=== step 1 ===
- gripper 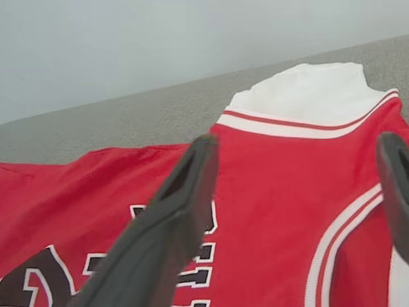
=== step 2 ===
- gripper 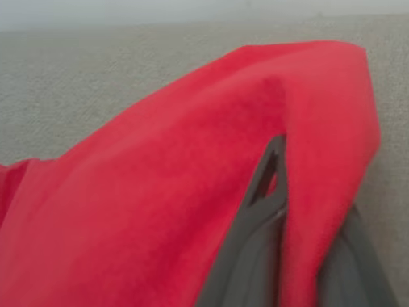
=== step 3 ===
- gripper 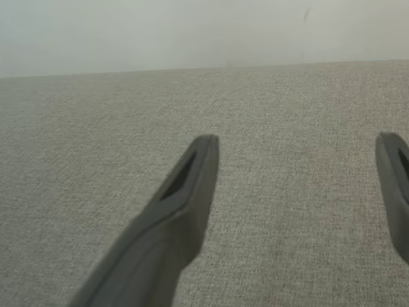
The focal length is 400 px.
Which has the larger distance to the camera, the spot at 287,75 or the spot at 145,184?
spot at 287,75
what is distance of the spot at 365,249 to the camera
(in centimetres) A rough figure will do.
17
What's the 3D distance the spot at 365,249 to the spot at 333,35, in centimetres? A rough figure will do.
36
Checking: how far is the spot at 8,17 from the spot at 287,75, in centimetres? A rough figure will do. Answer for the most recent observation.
47
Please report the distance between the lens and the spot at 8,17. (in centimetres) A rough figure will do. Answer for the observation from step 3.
62
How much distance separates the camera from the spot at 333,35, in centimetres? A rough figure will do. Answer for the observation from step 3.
46
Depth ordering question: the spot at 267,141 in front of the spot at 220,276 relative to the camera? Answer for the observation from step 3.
No
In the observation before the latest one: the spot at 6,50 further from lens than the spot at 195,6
No
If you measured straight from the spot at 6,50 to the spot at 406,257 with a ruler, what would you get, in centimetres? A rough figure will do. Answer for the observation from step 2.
30
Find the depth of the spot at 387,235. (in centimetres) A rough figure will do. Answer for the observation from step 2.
14
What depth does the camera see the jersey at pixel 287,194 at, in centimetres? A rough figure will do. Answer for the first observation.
25
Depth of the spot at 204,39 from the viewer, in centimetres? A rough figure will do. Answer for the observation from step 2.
26
